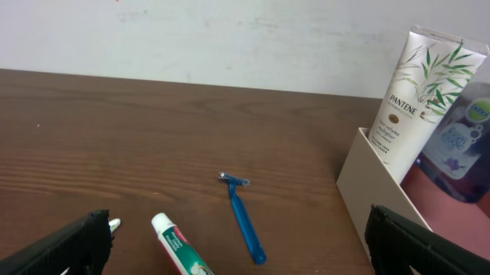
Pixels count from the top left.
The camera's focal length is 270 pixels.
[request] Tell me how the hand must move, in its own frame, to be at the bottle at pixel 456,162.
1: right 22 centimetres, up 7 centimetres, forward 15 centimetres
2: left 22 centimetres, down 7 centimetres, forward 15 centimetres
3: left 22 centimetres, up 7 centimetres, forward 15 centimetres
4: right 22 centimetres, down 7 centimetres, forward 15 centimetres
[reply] 4: right 22 centimetres, down 7 centimetres, forward 15 centimetres
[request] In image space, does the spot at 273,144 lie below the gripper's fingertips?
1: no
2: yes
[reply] 1: no
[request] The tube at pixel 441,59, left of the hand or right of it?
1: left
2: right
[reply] 2: right
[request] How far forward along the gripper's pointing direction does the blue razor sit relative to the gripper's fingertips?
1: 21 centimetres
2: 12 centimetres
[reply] 1: 21 centimetres
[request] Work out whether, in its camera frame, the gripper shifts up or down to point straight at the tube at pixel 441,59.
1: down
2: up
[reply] 2: up
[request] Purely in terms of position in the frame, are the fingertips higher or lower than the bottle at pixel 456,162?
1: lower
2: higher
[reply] 1: lower
